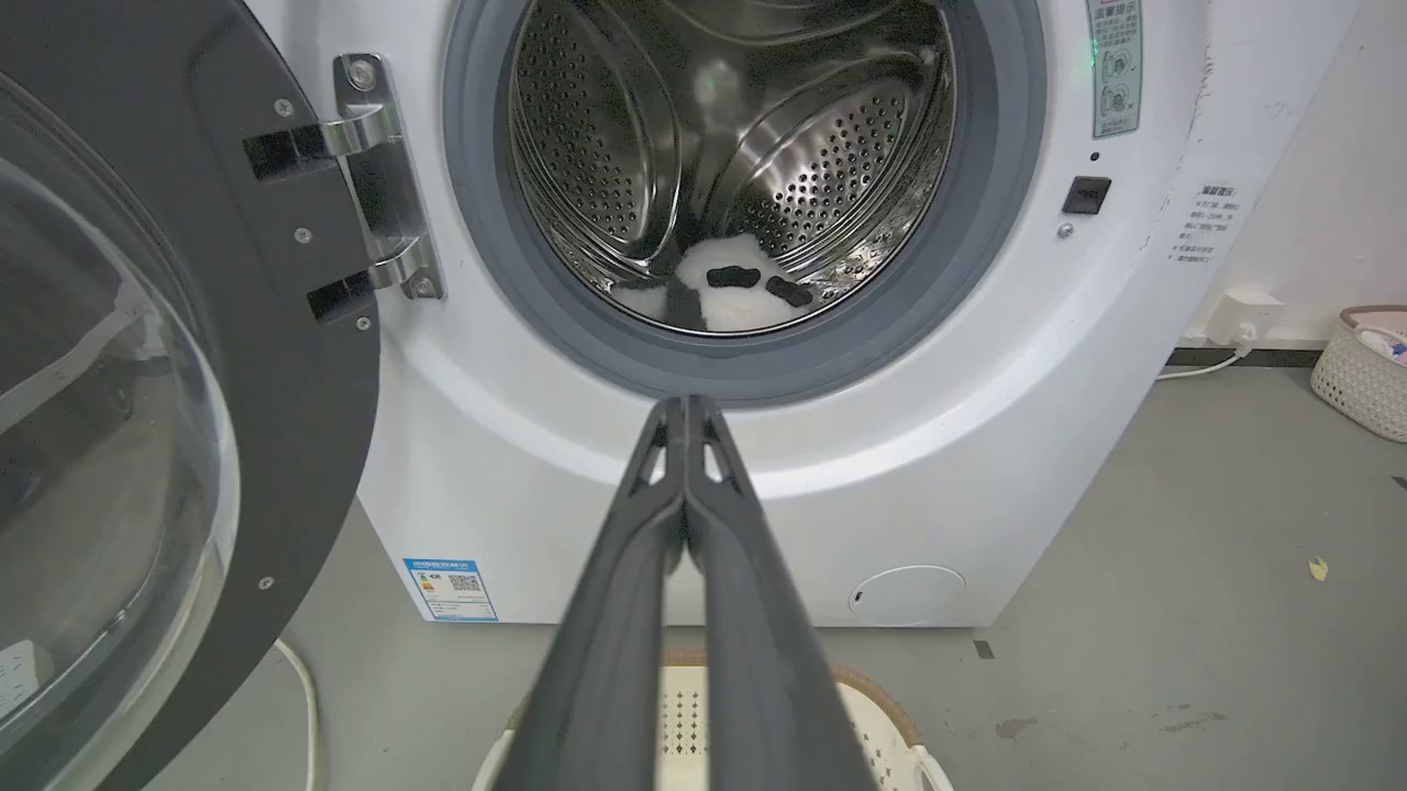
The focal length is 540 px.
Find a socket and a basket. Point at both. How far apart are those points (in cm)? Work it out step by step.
Socket: pixel (1248, 305), depth ≈ 89.7 cm
Basket: pixel (901, 761), depth ≈ 37.2 cm
Difference in the image plane ≈ 92.5 cm
Depth difference = 89.7 - 37.2 = 52.5 cm
Total distance = √(difference in the image plane² + depth difference²) = √(92.5² + 52.5²) = 106.4 cm
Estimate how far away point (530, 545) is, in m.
0.482
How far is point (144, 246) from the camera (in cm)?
21.0
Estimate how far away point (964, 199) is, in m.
0.331
